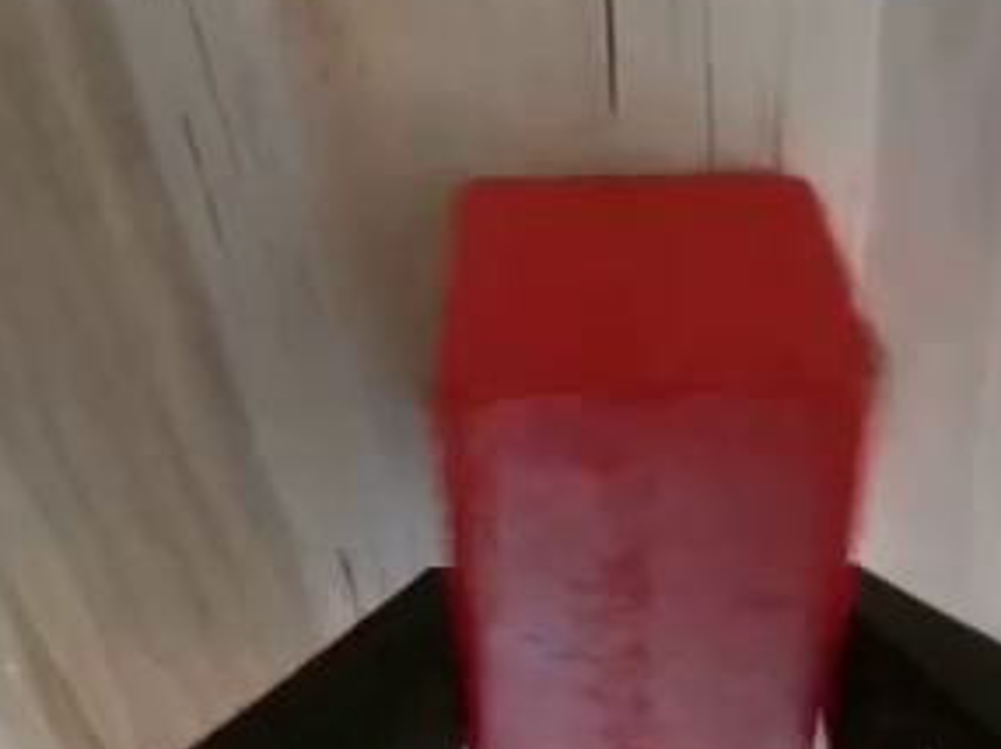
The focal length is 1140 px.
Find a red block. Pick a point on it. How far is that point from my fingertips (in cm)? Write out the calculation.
Where the fingertips would meet: at (656, 610), depth ≈ 10.9 cm
Red block: at (652, 498), depth ≈ 8.0 cm
Ahead = object depth − fingertip depth = 8.0 − 10.9 = -2.9 cm
Right of the fingertips ≈ -0.3 cm
Down from the fingertips ≈ -1.3 cm
Distance = √(ahead² + right² + down²) = √((-2.9)² + (-0.3)² + (-1.3)²) = 3.2 cm
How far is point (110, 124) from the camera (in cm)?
9.7
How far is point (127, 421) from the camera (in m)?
0.117
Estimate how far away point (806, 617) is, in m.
0.087
